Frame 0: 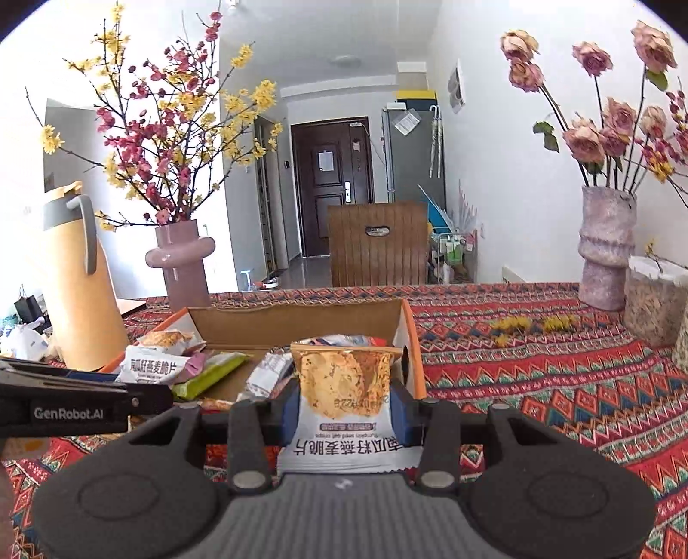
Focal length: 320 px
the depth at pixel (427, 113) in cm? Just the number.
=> 254.7
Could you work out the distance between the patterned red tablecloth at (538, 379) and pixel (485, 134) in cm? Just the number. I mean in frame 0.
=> 164.5
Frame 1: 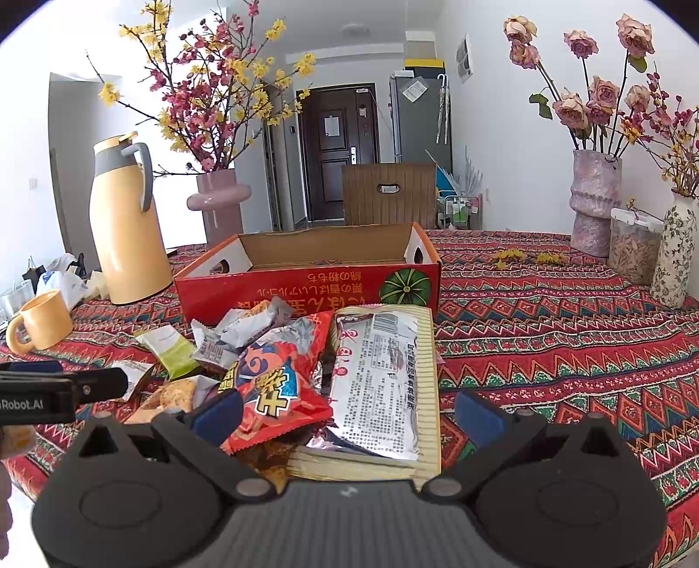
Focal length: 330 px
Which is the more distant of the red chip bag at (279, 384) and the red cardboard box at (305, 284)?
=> red cardboard box
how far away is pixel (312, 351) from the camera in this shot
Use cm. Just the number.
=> 25.0
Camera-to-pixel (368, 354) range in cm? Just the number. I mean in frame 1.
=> 22.5
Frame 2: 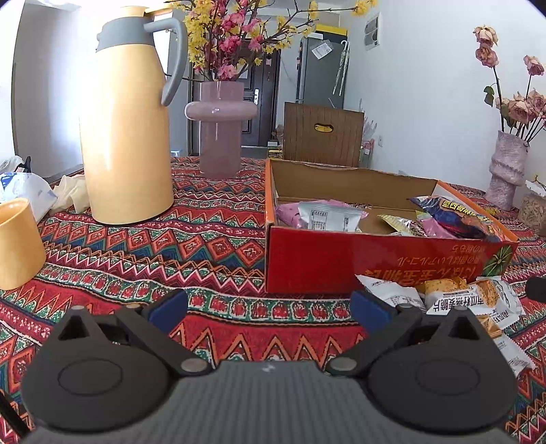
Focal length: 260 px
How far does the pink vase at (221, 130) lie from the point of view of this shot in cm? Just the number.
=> 46.4
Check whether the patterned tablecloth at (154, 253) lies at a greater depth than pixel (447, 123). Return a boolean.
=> False
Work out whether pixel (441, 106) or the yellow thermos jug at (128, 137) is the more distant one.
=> pixel (441, 106)
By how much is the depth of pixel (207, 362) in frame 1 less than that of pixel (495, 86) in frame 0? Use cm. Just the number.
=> 89.0
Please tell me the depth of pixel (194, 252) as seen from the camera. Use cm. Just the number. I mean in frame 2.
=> 26.6
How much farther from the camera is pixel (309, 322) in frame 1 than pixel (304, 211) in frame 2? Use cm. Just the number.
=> 4.6
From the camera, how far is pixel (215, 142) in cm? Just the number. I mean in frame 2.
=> 47.5
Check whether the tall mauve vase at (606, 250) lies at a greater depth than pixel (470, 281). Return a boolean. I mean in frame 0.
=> False
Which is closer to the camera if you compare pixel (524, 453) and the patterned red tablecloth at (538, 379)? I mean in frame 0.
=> pixel (524, 453)
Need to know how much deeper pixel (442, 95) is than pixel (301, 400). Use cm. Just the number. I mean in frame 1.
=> 229.9
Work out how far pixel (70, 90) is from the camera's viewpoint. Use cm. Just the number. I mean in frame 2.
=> 191.9
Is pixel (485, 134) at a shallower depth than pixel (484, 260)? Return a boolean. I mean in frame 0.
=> True
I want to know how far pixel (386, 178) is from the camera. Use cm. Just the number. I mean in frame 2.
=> 39.6
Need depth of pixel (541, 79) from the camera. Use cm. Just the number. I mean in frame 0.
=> 36.6
